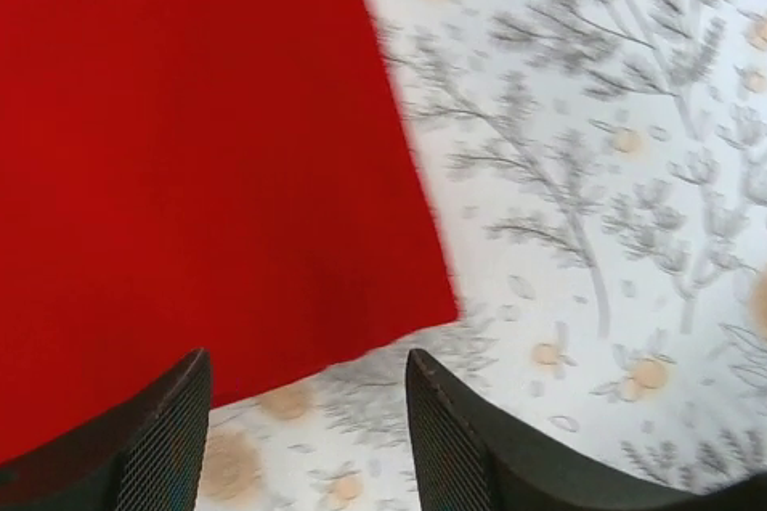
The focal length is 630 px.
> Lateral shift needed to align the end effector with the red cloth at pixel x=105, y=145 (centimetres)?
left: 8.0 cm
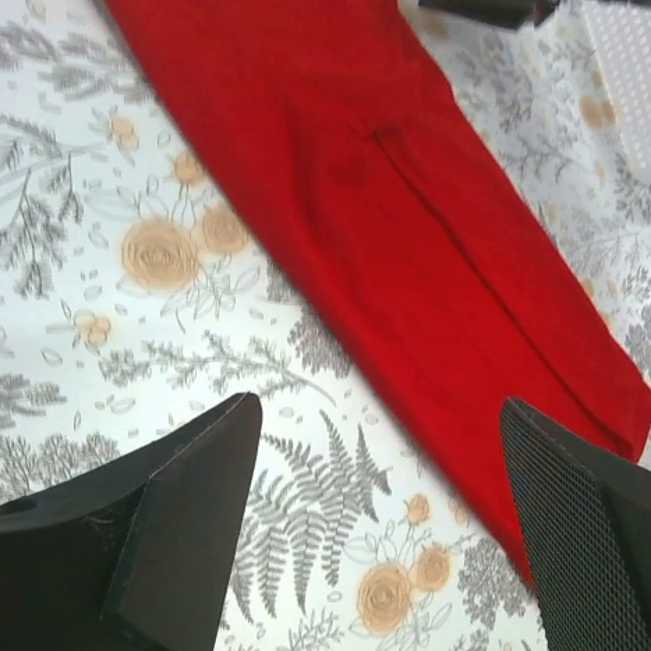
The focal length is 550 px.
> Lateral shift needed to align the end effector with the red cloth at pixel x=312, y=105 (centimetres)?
left: 4.4 cm
